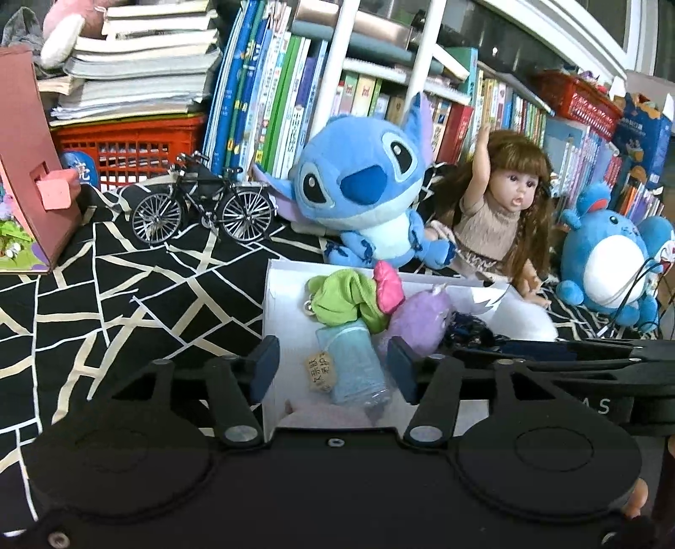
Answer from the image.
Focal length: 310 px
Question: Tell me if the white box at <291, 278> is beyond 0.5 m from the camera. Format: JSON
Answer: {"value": false}

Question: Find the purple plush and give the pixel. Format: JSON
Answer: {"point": [417, 320]}

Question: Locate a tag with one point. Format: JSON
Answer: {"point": [320, 371]}

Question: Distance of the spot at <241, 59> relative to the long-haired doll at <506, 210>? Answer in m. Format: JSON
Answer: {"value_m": 0.389}

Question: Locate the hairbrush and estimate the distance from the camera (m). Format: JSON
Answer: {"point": null, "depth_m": null}

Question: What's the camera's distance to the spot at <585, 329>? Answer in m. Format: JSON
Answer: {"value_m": 0.370}

